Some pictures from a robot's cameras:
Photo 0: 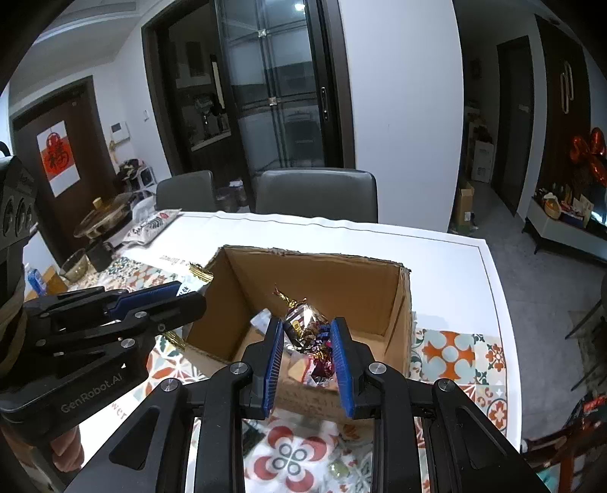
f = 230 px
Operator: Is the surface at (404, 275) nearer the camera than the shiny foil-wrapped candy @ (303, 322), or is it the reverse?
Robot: the shiny foil-wrapped candy @ (303, 322)
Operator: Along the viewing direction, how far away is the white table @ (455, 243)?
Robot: 48.2 centimeters
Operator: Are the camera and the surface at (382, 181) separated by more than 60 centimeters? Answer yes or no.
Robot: yes
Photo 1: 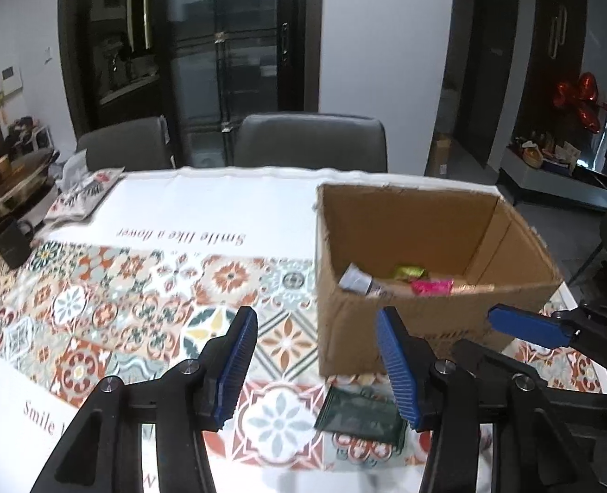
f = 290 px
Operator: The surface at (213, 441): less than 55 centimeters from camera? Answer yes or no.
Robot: yes
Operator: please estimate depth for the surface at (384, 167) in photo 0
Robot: 116.8 centimeters
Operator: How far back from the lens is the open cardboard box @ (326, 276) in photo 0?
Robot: 27.6 centimeters
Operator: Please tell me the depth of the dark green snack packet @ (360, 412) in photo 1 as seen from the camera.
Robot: 24.8 centimeters
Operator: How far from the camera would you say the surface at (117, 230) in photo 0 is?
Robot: 66.2 centimeters
